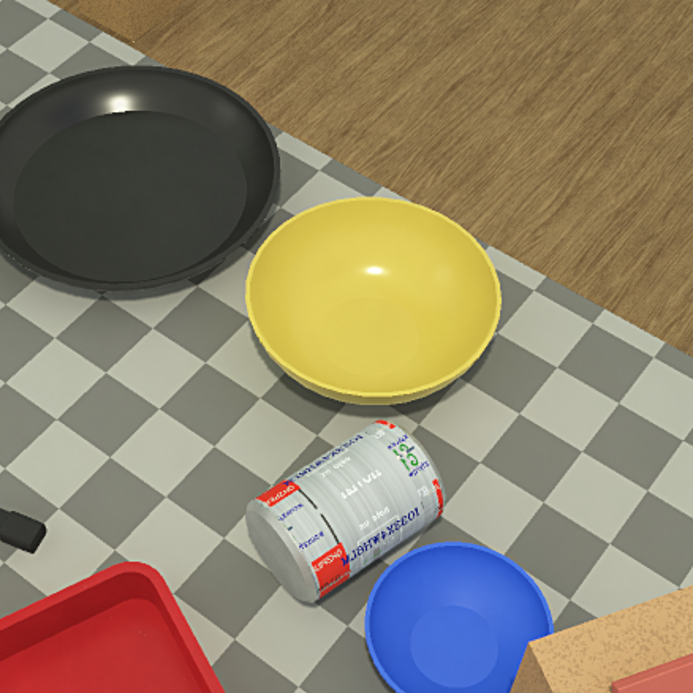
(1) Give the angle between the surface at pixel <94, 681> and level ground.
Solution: 0 deg
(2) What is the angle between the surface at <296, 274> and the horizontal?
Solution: 47 deg
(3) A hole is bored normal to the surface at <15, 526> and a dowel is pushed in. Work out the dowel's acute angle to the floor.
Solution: 89 deg
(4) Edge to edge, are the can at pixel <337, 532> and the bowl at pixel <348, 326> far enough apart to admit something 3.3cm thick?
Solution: no
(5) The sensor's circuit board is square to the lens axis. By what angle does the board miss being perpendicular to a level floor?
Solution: 54 deg
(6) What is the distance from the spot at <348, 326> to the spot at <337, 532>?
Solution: 21.4cm
